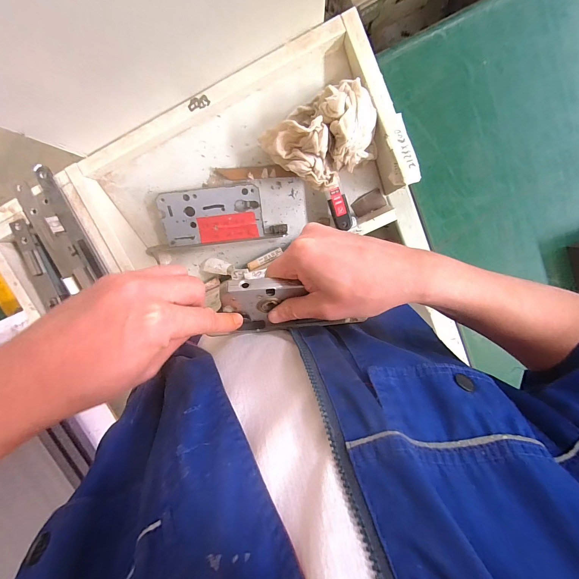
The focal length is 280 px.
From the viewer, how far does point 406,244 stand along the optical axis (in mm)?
637

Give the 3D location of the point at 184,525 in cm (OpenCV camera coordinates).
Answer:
(-5.6, 12.6, 15.1)

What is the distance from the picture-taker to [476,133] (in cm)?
56.4

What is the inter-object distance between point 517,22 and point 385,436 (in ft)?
2.580

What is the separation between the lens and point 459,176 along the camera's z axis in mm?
581

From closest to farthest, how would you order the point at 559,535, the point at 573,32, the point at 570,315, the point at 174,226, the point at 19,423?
the point at 559,535 < the point at 19,423 < the point at 570,315 < the point at 174,226 < the point at 573,32

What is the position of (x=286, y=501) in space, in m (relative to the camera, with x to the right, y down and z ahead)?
(-0.002, 0.124, 0.165)

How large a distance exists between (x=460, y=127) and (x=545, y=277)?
0.367m

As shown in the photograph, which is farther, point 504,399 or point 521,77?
point 521,77

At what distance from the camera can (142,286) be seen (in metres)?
0.188

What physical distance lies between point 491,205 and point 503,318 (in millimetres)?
497

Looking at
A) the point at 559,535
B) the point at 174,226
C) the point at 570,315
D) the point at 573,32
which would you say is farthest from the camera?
the point at 573,32

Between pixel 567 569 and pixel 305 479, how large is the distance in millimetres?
120

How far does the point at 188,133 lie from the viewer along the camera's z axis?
1.223 ft

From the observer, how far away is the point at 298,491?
16.8 cm

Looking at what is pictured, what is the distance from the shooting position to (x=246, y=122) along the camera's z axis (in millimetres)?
371

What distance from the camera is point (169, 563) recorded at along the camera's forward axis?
0.141 meters

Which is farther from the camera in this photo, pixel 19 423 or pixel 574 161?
pixel 574 161

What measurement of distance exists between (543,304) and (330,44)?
350mm

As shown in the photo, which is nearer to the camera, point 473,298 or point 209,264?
point 473,298

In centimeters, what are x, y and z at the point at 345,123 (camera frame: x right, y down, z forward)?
(6.3, -18.5, 31.6)

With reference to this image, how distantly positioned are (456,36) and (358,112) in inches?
16.68

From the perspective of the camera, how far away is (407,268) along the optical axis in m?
0.208
